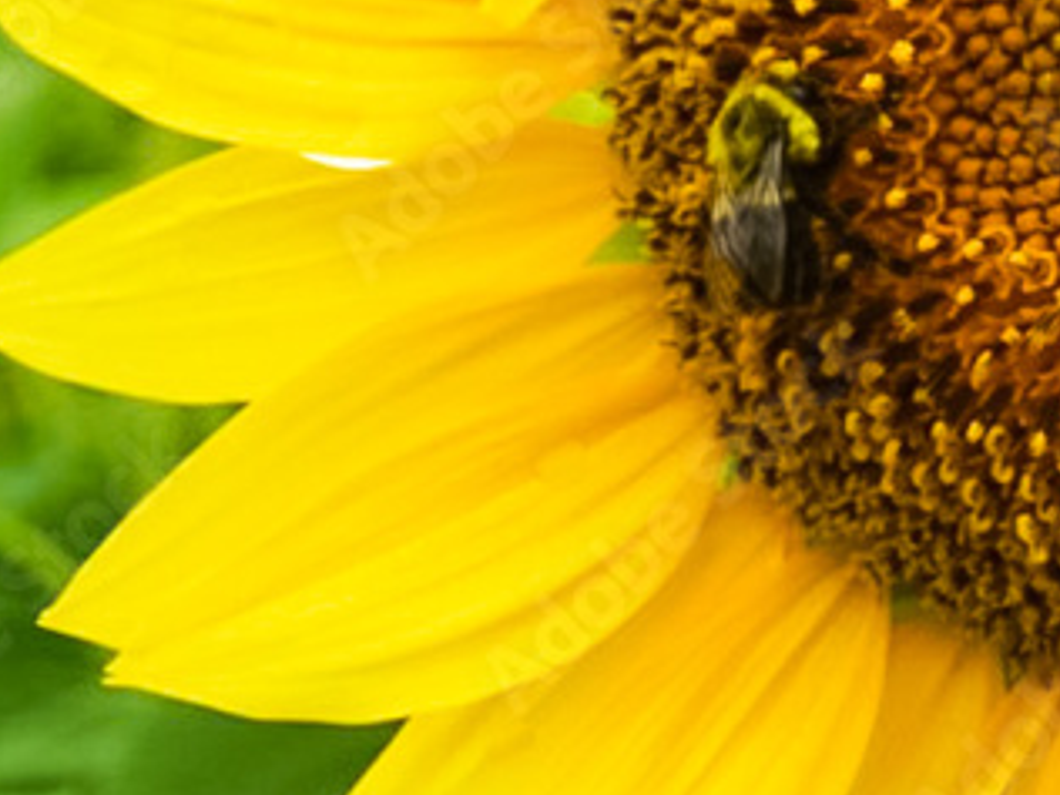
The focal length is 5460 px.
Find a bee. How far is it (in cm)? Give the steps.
Position in the image: (763, 196)
Endpoints: (759, 82), (766, 310)
Span in pixels = sqrt((766 - 759)^2 + (310 - 82)^2) = 228 px
Real span: about 1.7 cm
Distance = focal length * real span / span in pixels = 5460 * 1.7 / 228 = 40.7 cm
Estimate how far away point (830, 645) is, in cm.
41.3
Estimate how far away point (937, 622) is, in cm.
41.5
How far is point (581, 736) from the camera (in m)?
0.408
